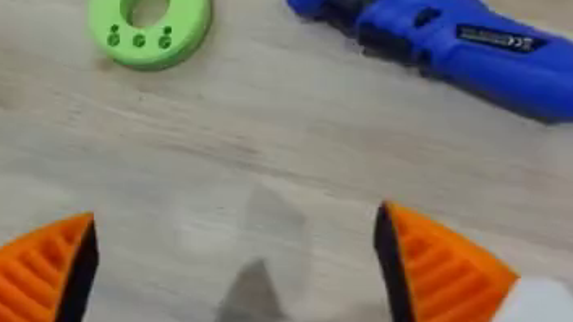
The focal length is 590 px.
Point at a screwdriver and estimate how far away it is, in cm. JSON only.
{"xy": [450, 34], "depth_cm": 35.7}
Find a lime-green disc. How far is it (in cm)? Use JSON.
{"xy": [151, 8], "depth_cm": 44.4}
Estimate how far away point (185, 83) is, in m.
0.432
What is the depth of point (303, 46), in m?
0.419
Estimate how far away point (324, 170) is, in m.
0.401
